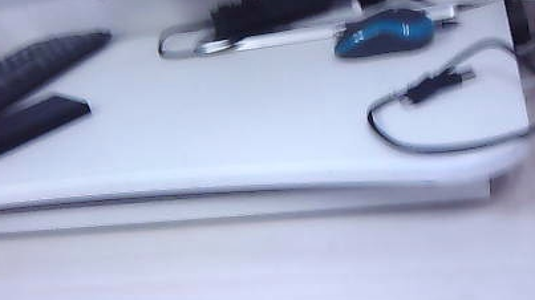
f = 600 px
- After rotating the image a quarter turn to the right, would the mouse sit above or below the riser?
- below
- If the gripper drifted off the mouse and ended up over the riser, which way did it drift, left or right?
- left
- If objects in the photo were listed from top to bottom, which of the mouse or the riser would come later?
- the riser
